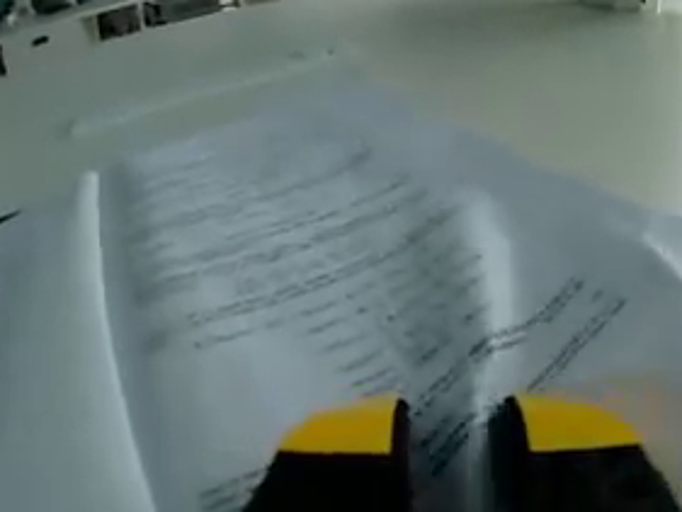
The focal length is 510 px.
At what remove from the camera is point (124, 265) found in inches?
7.71

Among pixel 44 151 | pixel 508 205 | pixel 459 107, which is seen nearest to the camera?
pixel 508 205

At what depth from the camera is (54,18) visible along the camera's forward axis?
204.5 centimetres

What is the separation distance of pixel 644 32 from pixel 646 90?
0.240 meters

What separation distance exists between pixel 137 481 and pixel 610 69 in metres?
0.423

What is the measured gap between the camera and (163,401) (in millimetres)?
138

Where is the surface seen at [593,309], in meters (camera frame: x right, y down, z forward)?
(0.074, 0.018, 0.138)

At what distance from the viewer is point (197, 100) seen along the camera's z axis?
412 mm

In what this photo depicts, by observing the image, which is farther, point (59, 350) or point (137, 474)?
point (59, 350)

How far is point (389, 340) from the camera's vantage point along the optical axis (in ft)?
0.484

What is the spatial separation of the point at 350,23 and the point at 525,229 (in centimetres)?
53.4

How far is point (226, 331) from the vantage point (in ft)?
0.523

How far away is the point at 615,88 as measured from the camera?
0.321 m

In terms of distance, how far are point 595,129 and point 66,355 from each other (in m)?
0.290

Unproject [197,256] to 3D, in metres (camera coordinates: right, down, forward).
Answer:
(-0.056, 0.001, 0.195)

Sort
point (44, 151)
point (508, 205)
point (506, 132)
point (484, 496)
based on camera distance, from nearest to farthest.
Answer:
point (484, 496), point (508, 205), point (506, 132), point (44, 151)

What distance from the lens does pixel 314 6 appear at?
805mm

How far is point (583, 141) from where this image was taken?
0.835 ft

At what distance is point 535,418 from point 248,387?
7.8cm

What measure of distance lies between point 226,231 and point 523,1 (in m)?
0.693

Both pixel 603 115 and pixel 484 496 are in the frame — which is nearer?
pixel 484 496

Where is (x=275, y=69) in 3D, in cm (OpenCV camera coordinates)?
(-6.8, -17.4, 46.4)

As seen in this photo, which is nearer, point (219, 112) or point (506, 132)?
point (506, 132)
